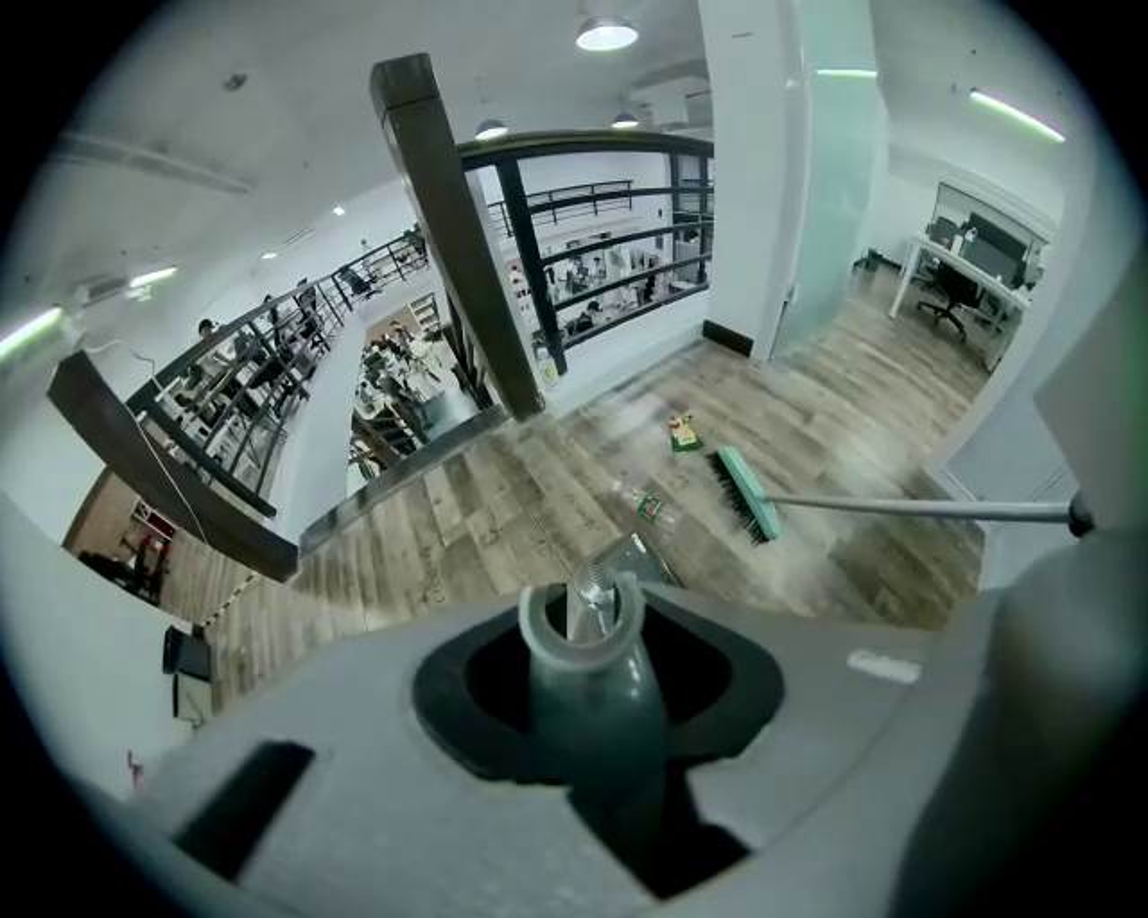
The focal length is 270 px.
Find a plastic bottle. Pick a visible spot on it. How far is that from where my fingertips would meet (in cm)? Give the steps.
Where the fingertips would meet: at (600, 579), depth ~ 11.0 cm
Plastic bottle: at (655, 511), depth ~ 79.7 cm
Ahead = object depth - fingertip depth = 79.7 - 11.0 = 68.7 cm
Right of the fingertips ~ 21.6 cm
Down from the fingertips ~ 12.0 cm
Straight-line distance = sqrt(ahead**2 + right**2 + down**2) = sqrt(68.7**2 + 21.6**2 + 12.0**2) = 73.0 cm
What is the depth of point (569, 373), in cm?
118.8
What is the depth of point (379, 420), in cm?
364.4
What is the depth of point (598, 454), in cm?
100.5
